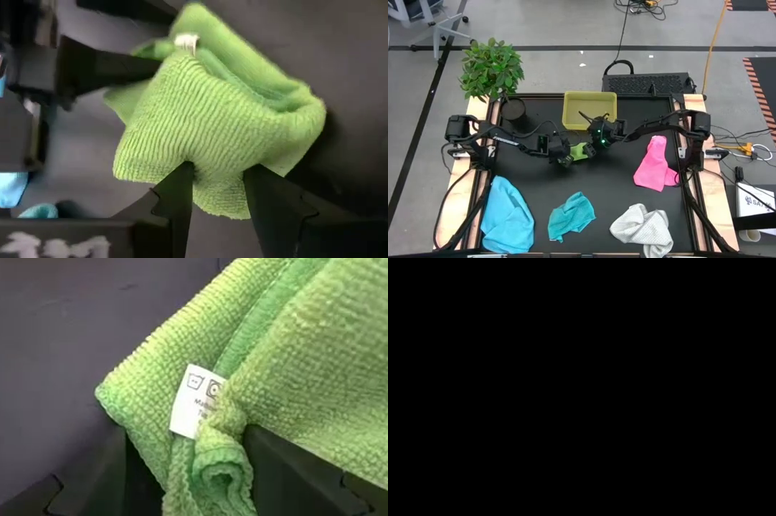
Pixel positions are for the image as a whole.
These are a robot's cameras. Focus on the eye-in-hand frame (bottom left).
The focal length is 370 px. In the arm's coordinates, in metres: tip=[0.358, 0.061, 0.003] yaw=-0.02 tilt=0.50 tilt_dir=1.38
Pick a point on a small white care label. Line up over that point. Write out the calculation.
Small white care label: pixel (196, 397)
Spot straight below the gripper: (187, 444)
Error right in the picture ≈ 0.003 m
Error up in the picture ≈ 0.013 m
Picture right, in the arm's axes = (cos(yaw), sin(yaw)) = (cos(-0.02), sin(-0.02)) = (1.000, -0.020)
Picture up, in the arm's axes = (-sin(yaw), cos(yaw)) = (0.020, 1.000)
Move = error right · picture right + error up · picture up = 0.003 · (1.000, -0.020) + 0.013 · (0.020, 1.000) = (0.003, 0.013) m
Target = tip + move = (0.358, 0.061) + (0.003, 0.013) = (0.361, 0.074) m
Distance to move = √(0.003² + 0.013²) = 0.013 m
Lined up already (within 0.02 m)? 0.013 < 0.02, so yes
